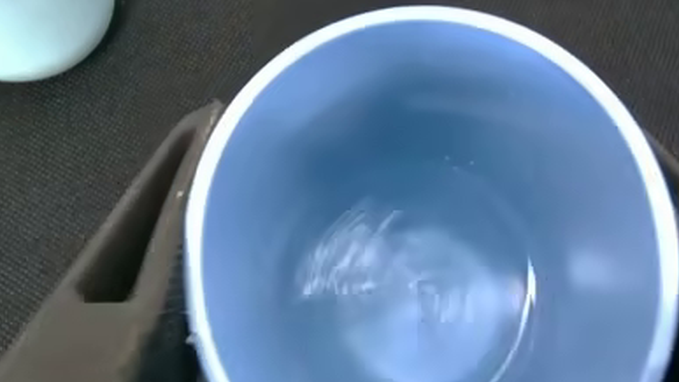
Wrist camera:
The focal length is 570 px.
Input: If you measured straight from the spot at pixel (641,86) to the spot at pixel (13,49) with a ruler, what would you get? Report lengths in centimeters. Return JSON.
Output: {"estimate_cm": 21.7}
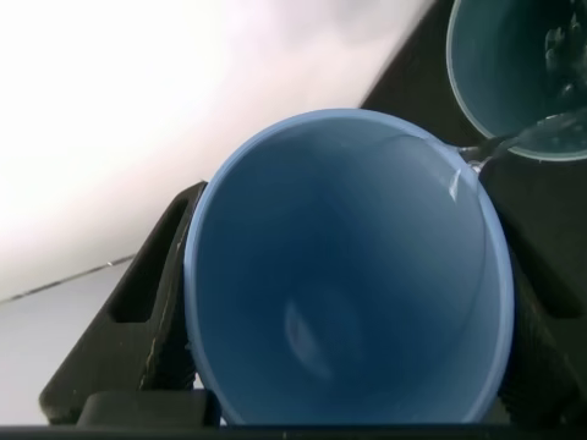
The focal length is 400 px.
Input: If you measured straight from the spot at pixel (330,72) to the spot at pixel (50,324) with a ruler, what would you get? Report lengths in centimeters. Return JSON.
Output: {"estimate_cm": 33.8}
